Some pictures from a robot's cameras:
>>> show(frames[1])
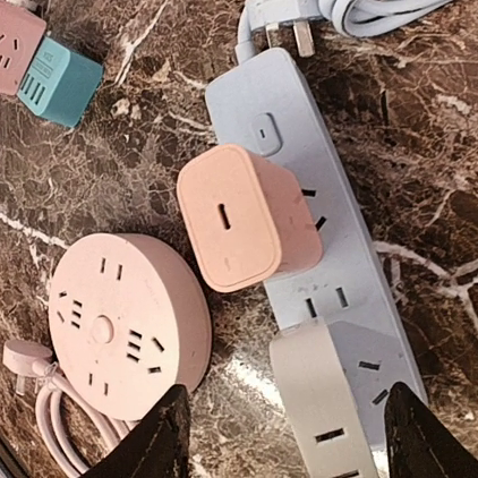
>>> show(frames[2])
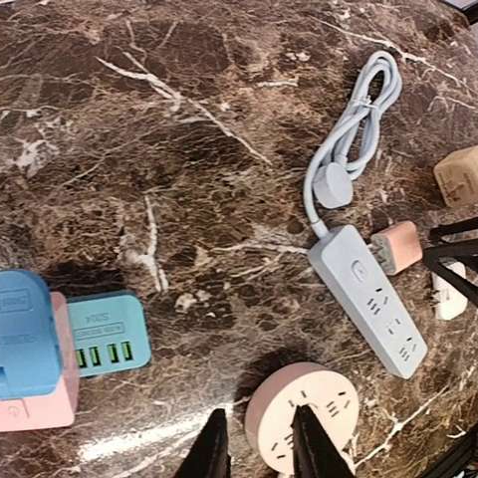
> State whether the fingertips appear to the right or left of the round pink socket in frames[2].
left
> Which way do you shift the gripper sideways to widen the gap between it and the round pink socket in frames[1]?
right
